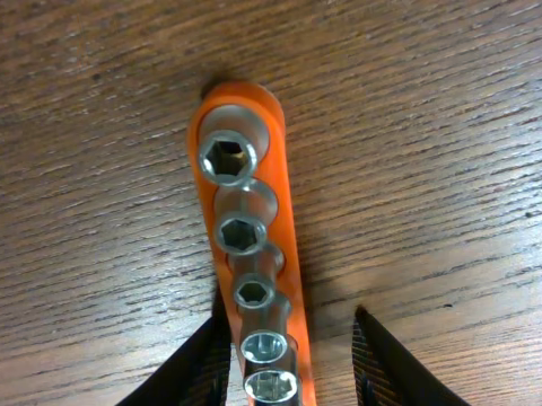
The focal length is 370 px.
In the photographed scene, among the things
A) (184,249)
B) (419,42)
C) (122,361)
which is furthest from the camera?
(122,361)

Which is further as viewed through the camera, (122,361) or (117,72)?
(122,361)

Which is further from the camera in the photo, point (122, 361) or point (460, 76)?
point (122, 361)

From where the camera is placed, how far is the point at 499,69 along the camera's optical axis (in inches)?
2.46

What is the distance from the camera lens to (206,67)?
0.07 meters

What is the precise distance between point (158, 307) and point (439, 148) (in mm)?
76

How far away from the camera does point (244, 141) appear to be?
0.202 ft

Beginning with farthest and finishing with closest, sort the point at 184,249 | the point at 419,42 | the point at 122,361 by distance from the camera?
the point at 122,361, the point at 184,249, the point at 419,42

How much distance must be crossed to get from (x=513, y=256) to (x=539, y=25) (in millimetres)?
50

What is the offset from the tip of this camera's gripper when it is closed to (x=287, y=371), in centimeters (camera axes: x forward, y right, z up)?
(-1.5, -0.2, -0.3)

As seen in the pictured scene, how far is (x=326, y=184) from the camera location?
75 millimetres

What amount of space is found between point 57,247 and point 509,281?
10.7cm

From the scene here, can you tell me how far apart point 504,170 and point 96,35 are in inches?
3.18

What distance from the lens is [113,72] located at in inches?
2.65

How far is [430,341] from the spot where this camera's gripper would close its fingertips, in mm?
38

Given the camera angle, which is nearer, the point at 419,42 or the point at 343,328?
the point at 419,42

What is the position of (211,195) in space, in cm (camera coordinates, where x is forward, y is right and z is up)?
(7.1, -1.1, 0.1)

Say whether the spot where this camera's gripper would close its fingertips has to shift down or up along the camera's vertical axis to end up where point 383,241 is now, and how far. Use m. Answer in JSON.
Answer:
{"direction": "up", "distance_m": 0.025}

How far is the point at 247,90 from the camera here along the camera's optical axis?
64 millimetres

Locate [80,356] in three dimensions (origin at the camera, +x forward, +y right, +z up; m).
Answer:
(0.106, -0.053, -0.043)

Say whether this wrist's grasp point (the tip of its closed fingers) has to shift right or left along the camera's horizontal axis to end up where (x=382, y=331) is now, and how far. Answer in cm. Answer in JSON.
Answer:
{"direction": "right", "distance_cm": 1.9}

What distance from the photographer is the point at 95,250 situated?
0.09 meters

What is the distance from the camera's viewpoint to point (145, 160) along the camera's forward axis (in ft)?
0.25

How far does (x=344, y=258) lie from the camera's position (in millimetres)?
84

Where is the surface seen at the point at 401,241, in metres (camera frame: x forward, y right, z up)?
(0.081, 0.030, -0.009)

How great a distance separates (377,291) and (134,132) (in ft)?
0.21
